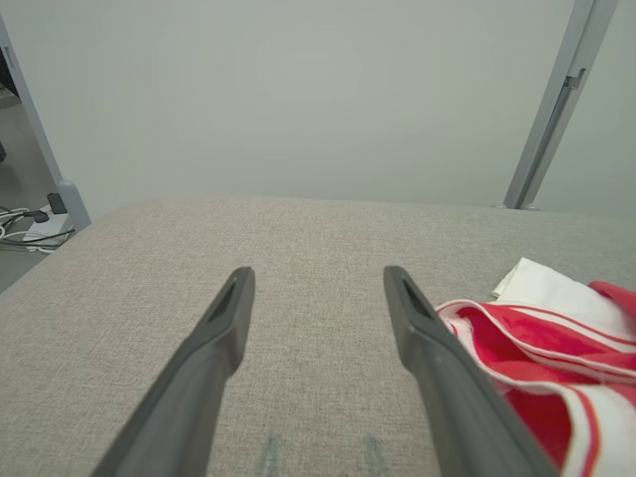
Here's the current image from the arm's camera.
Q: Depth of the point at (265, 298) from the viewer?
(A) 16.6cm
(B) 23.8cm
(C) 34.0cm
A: (B)
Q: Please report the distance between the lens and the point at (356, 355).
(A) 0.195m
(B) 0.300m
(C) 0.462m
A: (A)
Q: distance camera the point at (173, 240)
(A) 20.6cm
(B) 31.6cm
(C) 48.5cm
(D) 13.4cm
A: (B)
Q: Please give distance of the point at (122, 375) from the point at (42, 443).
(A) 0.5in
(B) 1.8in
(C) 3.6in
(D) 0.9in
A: (B)
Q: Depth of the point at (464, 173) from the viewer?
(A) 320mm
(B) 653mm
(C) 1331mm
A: (B)
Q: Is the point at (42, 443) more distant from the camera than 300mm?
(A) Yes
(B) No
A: (B)
